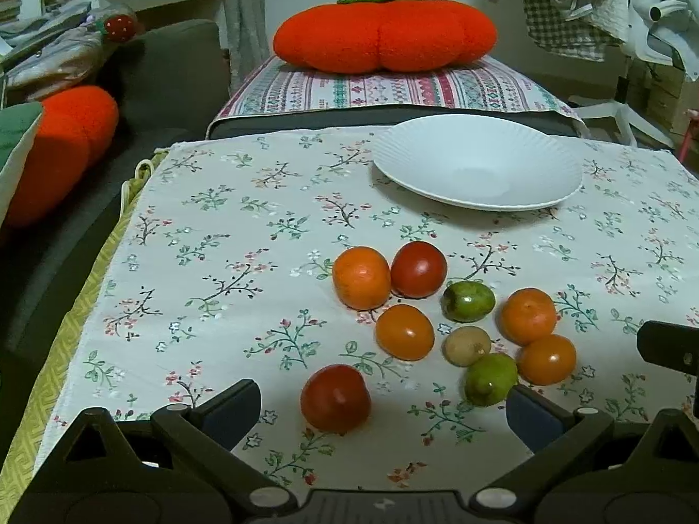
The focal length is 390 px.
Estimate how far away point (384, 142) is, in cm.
37.8
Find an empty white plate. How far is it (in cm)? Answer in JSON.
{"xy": [477, 160], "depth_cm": 40.6}
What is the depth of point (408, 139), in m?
0.399
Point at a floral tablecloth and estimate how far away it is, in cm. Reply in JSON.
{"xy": [214, 264], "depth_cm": 30.5}
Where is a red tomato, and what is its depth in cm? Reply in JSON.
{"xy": [335, 397], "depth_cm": 19.2}
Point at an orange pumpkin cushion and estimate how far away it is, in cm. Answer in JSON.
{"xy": [385, 32], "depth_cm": 43.3}
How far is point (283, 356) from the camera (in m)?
0.240
